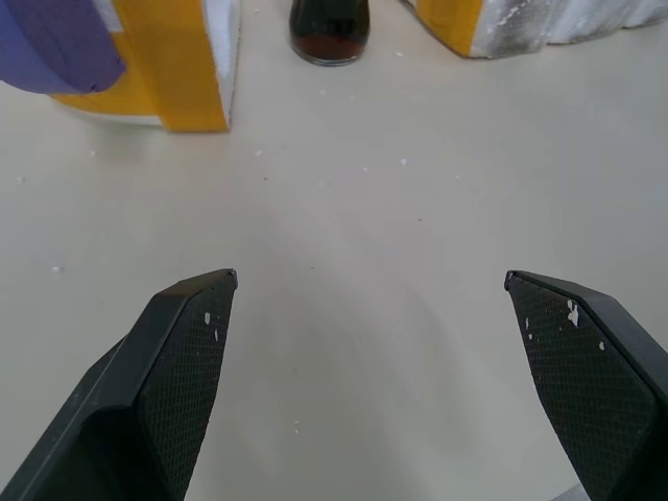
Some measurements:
how far is it the surface at (425, 28) to the surface at (92, 44)
(in inches)
9.3 inches
Find the depth of the surface at (425, 28). (in inches)
12.4 inches
Is the surface at (439, 364) farther from the camera than the surface at (622, 338), or is it the other way around?
the surface at (439, 364)
For this image, determine the depth of the surface at (280, 449). (in inches)
5.5 inches
